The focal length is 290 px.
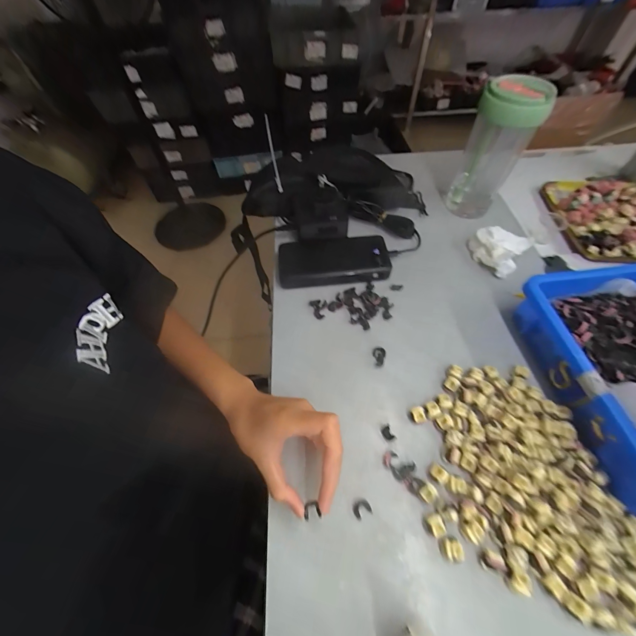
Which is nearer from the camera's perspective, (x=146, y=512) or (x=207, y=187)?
(x=146, y=512)

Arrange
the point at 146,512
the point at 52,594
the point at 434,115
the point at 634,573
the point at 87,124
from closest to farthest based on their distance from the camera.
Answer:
the point at 634,573 < the point at 52,594 < the point at 146,512 < the point at 87,124 < the point at 434,115

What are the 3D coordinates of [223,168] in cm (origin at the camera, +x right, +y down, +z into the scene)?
(-54.2, -86.1, 165.9)

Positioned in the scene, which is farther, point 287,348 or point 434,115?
point 434,115

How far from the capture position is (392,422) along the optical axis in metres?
0.307

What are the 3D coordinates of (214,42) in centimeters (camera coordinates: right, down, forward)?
(-44.1, -117.2, 122.6)

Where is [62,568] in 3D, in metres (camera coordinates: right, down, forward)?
(-0.356, 0.350, 0.402)

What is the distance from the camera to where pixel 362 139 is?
1.593 meters

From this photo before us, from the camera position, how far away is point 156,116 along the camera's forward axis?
1.381m

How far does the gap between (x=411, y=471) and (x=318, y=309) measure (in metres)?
0.212

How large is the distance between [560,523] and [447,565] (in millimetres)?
99

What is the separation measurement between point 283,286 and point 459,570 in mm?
347

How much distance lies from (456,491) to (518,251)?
1.091 feet

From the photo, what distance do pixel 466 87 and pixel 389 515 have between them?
8.932 ft

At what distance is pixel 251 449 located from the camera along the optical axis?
10.28 inches

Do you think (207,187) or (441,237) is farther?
(207,187)

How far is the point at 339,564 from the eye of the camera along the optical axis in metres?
0.249

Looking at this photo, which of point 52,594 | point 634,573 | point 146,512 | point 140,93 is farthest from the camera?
point 140,93

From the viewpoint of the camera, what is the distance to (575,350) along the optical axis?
292 mm

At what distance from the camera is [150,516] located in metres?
0.479

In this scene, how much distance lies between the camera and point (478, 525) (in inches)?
9.81

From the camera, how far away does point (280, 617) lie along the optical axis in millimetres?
231

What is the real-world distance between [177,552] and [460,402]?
48.8cm
